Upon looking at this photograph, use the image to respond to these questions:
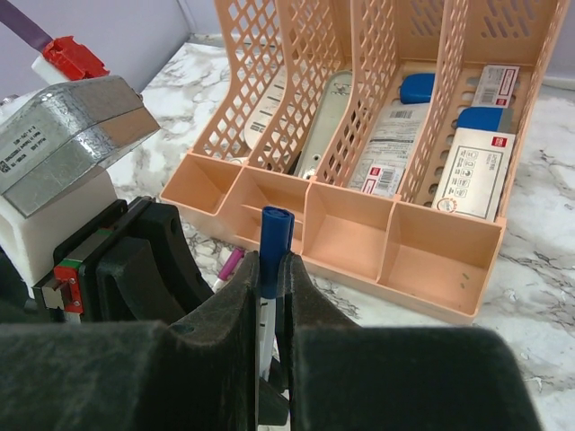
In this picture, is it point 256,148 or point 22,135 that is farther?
point 256,148

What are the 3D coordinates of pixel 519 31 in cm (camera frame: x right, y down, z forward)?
(25.2, -20.3, 38.2)

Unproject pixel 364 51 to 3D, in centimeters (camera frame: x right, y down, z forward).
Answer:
(7.7, -17.0, 36.0)

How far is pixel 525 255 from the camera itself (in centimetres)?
32.9

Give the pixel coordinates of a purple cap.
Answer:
(229,266)

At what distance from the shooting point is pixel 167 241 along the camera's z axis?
0.524 feet

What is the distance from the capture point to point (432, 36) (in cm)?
42.1

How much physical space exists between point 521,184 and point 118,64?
673 mm

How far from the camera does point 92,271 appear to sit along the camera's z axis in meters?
0.125

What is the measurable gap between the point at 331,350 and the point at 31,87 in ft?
2.287

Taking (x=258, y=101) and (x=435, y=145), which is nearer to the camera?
(x=435, y=145)

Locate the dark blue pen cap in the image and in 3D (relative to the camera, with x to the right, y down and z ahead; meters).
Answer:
(274, 235), at (-0.006, 0.007, 0.137)

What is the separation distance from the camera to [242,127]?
47.5 cm

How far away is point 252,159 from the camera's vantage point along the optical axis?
380 millimetres

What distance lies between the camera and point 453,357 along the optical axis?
0.032 meters

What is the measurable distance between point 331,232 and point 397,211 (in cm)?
8.5

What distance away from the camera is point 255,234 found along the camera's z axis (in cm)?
42.0

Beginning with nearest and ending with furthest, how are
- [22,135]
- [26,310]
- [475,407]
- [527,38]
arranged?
[475,407] → [22,135] → [26,310] → [527,38]

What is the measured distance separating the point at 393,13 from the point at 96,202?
1.308 feet
